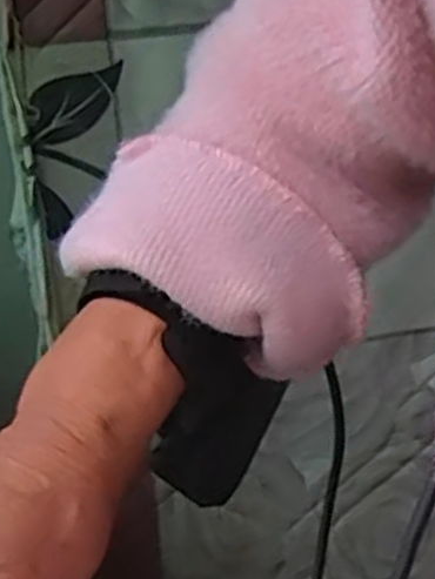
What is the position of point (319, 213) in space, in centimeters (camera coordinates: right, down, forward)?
(3.4, -2.5, 31.6)

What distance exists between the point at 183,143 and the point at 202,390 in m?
0.087

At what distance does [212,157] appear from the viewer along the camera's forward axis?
0.314 metres

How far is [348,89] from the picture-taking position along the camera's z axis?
0.299m

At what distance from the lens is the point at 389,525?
936 millimetres

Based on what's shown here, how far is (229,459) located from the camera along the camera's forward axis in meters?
0.351

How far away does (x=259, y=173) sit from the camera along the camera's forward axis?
0.311 metres

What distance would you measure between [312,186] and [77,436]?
0.381 ft

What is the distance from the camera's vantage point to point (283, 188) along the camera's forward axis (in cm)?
31.1

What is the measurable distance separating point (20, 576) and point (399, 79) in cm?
19.0

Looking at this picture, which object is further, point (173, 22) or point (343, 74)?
point (173, 22)

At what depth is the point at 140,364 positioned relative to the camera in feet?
0.975

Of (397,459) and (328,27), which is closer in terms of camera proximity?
(328,27)

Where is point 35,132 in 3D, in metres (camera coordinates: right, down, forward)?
(-0.170, -0.145, 0.852)

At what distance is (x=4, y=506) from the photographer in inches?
10.48

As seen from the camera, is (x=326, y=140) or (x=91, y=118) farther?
(x=91, y=118)

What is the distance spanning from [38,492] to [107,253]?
85 mm

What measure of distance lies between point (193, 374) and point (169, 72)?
61.7 centimetres

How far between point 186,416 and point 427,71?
0.140m

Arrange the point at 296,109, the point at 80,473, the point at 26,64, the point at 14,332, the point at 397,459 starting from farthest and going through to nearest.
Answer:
the point at 14,332, the point at 397,459, the point at 26,64, the point at 296,109, the point at 80,473

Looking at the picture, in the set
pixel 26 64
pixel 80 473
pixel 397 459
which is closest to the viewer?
pixel 80 473

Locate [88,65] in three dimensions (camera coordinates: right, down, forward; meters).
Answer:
(-0.120, -0.206, 0.857)

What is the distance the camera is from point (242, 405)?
1.137 ft
